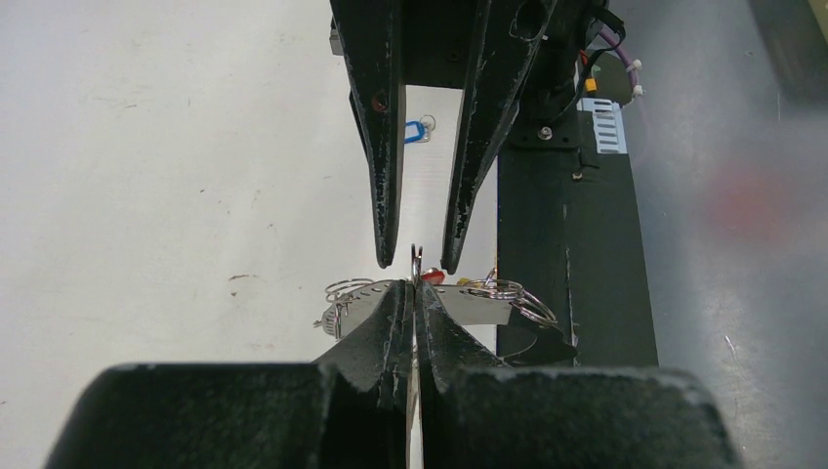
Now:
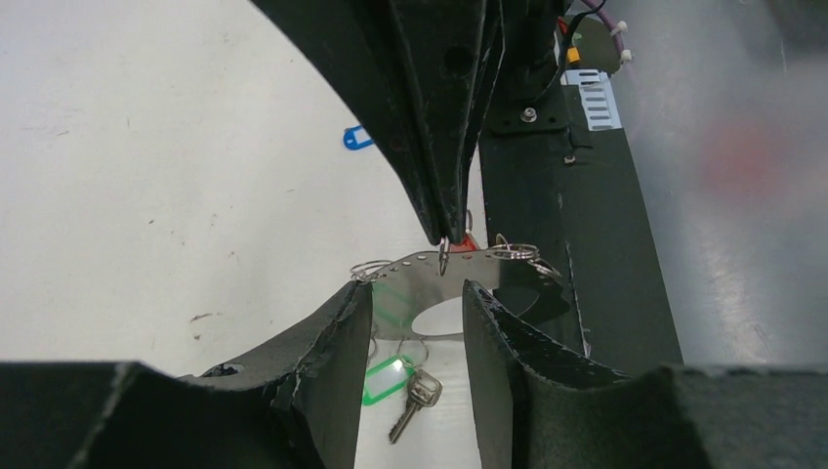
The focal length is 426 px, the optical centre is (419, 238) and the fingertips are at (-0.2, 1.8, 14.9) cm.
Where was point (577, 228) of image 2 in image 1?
[577, 235]
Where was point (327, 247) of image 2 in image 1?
[354, 229]
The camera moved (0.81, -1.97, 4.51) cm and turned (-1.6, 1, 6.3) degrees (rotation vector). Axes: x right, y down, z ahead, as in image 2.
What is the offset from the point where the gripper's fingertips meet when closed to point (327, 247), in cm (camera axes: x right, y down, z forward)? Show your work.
In image 1: (354, 229)
Lens distortion: small
Without the rotation = (354, 229) rotated by (1.6, -1, -6.3) degrees = (345, 225)
Disparity in y = 225 − 247 = -22 px
Pixels from centre = 225 − 238 = -13 px
Depth = (focal length × move down − pixels from centre × move ahead) ÷ disparity = (426 × (-1.97) − (-13) × 4.51) ÷ (-22) = (-839.22 − (-58.63)) ÷ (-22) = -780.59 ÷ (-22) = 35.5 cm
Right of the camera = (x − centre x) × depth ÷ focal length = (327 − 419) × 35.5 ÷ 426 = -7.7 cm
Down from the camera = (y − centre y) × depth ÷ focal length = (247 − 238) × 35.5 ÷ 426 = 0.8 cm
From the fingertips = (right, down, depth) − fingertips = (-7.7, 0.8, 35.5) − (-0.2, 1.8, 14.9) = (-7.5, -1.0, 20.6) cm
Between the fingers? no
